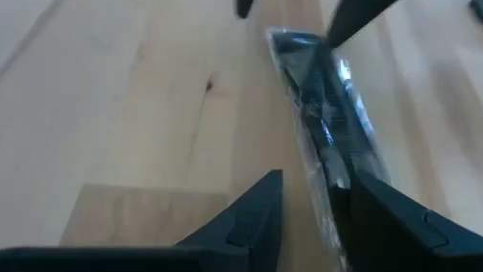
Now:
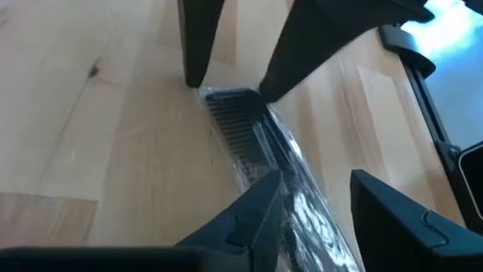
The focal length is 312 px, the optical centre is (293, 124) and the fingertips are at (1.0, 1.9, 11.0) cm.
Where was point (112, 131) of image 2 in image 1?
[230, 134]
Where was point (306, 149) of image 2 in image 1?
[413, 144]
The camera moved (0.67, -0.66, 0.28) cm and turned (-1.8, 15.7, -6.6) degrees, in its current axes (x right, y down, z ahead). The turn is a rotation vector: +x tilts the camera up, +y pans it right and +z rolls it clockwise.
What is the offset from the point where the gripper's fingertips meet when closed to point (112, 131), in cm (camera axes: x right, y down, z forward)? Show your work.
Same point in image 1: (230, 134)
Lens distortion: small, but the shift is too small to rely on once the turn is undone
Estimated depth ≈ 10.6 cm
Right of the camera = (x − centre x) × depth / focal length = (112 − 293) × 10.6 / 312 = -6.1 cm
Down from the camera = (y − centre y) × depth / focal length = (131 − 124) × 10.6 / 312 = 0.2 cm
Offset = (right, down, depth) − fingertips = (-6.1, 0.2, 10.6) − (1.0, 1.9, 11.0) = (-7.1, -1.7, -0.4) cm
Would the fingertips close on that exact spot? no
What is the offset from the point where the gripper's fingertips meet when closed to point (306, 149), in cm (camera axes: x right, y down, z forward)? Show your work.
Same point in image 1: (413, 144)
Lens distortion: small
With the camera's turn undone = (413, 144) rotated by (1.8, -15.7, 6.6) degrees = (320, 141)
Parallax in x = 320 − 306 = 14 px
Pixels from centre = 320 − 293 = 27 px
Depth = (focal length × move right − pixels from centre × move ahead) / parallax = (312 × 0.67 − 27 × 0.28) / 14 = (209.04 − 7.56) / 14 = 201.48 / 14 = 14.4 cm
Right of the camera = (x − centre x) × depth / focal length = (306 − 293) × 14.4 / 312 = 0.6 cm
Down from the camera = (y − centre y) × depth / focal length = (149 − 124) × 14.4 / 312 = 1.2 cm
Offset = (right, down, depth) − fingertips = (0.6, 1.2, 14.4) − (1.0, 1.9, 11.0) = (-0.4, -0.7, 3.4) cm
Would the fingertips close on that exact spot? no
